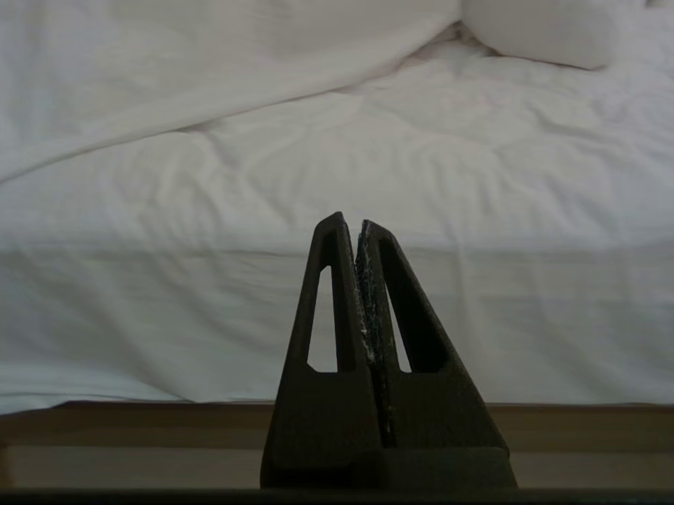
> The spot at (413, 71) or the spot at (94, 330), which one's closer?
The spot at (94, 330).
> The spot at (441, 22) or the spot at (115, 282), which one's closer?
The spot at (115, 282).
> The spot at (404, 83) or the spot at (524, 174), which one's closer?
The spot at (524, 174).
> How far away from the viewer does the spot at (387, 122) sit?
534mm.
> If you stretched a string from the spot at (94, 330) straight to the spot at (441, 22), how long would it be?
600mm.
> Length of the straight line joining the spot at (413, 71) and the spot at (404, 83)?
42mm.
